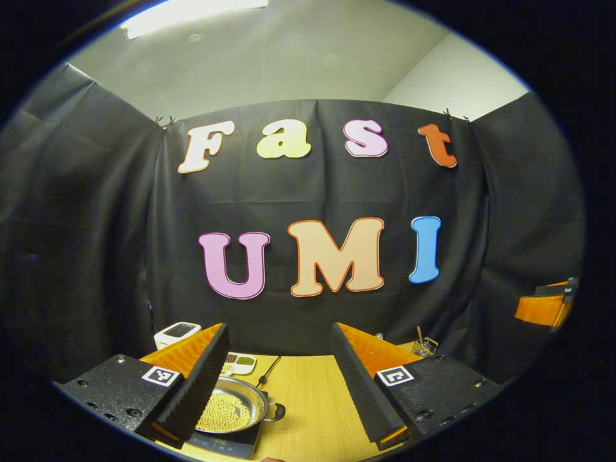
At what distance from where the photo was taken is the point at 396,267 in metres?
0.71

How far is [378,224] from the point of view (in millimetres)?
709

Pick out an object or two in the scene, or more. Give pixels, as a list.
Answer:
- white toaster (176, 332)
- pale wooden worktop (312, 410)
- flat black induction cooktop (222, 441)
- black cable (264, 377)

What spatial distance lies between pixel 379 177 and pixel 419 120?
1.628 ft

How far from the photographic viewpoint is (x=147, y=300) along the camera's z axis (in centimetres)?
66.6

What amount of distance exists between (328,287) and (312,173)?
45.4 centimetres

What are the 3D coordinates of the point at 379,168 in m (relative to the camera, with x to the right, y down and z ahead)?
(0.286, -0.276, 0.736)

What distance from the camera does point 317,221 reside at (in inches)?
26.92

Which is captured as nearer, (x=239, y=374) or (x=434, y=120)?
(x=239, y=374)

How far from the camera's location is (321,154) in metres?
0.72

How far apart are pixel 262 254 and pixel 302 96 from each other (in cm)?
101.5

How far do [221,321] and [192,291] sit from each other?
0.568ft

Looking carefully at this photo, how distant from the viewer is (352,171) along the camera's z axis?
719 millimetres

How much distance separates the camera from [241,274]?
67.3 centimetres

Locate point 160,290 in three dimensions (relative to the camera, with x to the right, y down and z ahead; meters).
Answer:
(-0.623, 0.289, 0.671)

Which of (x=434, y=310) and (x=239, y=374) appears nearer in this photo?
(x=239, y=374)

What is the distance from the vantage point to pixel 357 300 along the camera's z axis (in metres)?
0.68
